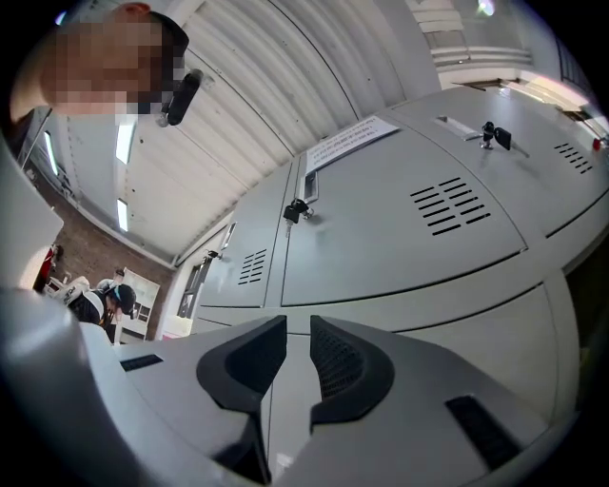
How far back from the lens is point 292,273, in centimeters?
Depth: 18.5 centimeters.

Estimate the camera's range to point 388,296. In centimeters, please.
Looks like 10.7 centimeters.

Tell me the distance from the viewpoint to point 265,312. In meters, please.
It's roughly 0.177 meters from the lens.

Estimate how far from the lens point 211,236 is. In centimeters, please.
It's about 227.7 centimeters away.

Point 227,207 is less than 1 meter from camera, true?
no

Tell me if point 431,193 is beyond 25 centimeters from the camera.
no

